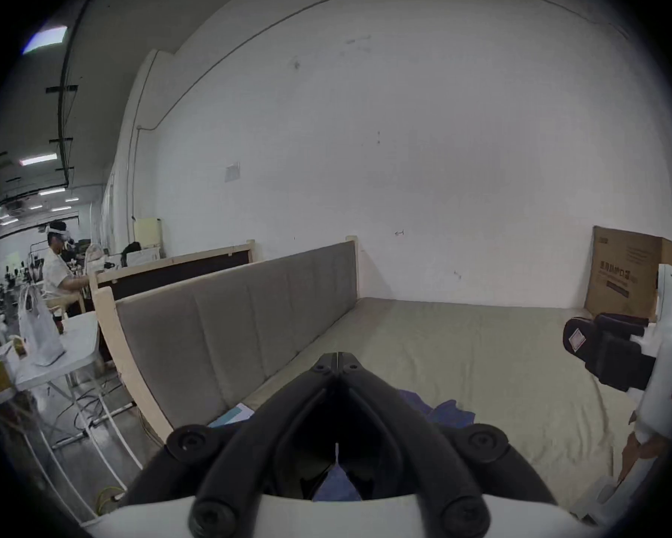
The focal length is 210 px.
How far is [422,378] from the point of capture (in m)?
0.539

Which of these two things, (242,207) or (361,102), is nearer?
(361,102)

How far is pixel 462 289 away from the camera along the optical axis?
1038 millimetres

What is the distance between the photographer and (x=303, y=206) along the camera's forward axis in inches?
54.23

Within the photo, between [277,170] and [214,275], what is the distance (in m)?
1.226

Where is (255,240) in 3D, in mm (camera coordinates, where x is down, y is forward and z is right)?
(-234, 1633, -651)

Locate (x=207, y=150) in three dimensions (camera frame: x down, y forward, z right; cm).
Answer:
(-124.3, 175.0, -135.7)

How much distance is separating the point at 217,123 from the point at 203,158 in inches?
16.07

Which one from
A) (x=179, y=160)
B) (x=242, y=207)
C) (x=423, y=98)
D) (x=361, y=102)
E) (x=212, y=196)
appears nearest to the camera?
(x=423, y=98)

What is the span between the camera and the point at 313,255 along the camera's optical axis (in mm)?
807

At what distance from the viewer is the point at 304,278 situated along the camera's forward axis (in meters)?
0.754

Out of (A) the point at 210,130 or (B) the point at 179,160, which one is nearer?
(A) the point at 210,130

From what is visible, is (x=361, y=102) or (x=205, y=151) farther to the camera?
(x=205, y=151)

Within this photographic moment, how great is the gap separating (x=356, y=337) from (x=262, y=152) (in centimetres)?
148.5

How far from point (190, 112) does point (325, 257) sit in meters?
2.944

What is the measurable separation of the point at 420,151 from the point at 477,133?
34.9 cm

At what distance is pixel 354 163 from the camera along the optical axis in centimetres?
116.3

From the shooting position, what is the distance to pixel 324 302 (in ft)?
2.926

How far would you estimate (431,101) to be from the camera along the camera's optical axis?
2.850 feet

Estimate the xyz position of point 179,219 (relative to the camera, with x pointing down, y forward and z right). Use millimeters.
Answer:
(-646, 2252, -2059)

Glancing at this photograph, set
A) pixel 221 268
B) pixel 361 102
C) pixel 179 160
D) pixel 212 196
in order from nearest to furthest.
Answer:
pixel 361 102
pixel 221 268
pixel 212 196
pixel 179 160

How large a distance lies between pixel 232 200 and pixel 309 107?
1027 millimetres

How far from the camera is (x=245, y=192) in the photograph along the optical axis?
5.210ft
